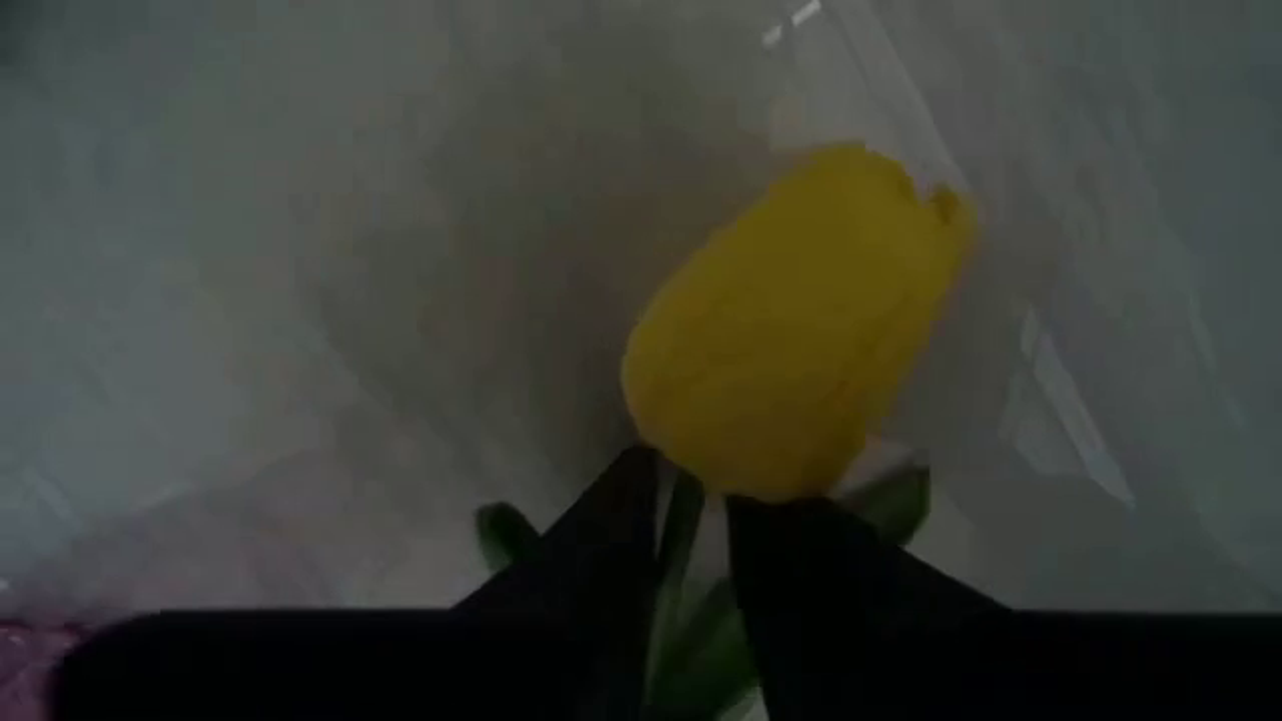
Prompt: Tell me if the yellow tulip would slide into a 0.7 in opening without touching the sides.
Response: No

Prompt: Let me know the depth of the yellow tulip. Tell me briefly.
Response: Looks like 3.3 in.

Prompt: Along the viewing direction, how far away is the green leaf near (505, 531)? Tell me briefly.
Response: About 4.8 in from the camera.

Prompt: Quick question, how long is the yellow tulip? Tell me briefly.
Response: Best guess, 2.1 in.

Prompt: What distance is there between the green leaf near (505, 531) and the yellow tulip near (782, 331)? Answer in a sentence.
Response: It comes to 2.6 in.

